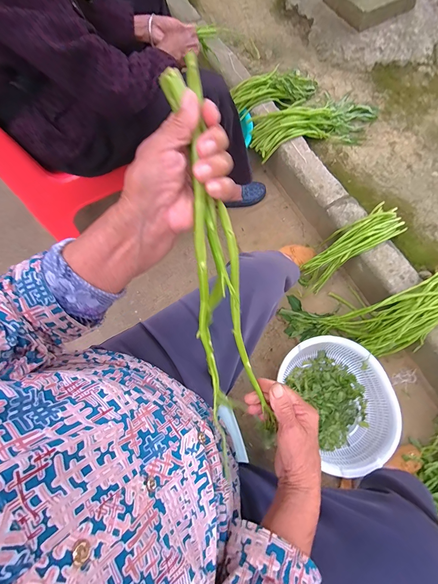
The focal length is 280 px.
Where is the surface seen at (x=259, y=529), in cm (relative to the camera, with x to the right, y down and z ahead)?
(4.1, 24.2, 28.3)

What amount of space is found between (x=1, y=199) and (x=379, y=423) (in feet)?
5.76

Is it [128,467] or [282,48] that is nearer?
[128,467]

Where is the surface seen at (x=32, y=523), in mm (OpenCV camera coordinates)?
(-104, 129, 155)

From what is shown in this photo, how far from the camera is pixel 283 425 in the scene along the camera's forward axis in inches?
12.89

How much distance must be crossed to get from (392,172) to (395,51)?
1.880ft

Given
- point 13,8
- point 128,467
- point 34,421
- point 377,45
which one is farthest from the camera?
point 377,45

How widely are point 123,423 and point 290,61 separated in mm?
1460

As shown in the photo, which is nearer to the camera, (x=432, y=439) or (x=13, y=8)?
(x=13, y=8)

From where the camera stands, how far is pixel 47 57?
1.560 ft

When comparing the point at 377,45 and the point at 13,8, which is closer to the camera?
the point at 13,8

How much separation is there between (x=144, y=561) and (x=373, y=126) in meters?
1.27

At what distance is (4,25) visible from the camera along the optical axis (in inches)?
17.09

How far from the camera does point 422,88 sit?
1052 mm

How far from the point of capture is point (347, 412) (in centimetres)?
77.2

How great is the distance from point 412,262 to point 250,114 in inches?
28.66

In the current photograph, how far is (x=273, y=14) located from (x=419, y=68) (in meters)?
0.68

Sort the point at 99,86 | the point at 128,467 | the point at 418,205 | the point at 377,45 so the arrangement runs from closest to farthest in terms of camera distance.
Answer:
the point at 128,467, the point at 99,86, the point at 418,205, the point at 377,45

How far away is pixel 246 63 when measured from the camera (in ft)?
3.81

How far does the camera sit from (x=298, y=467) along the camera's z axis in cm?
30.9

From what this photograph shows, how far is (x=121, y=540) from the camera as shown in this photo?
0.19m

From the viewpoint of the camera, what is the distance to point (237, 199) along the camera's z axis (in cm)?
97.9

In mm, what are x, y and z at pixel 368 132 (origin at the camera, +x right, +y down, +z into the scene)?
(531, -567, 988)
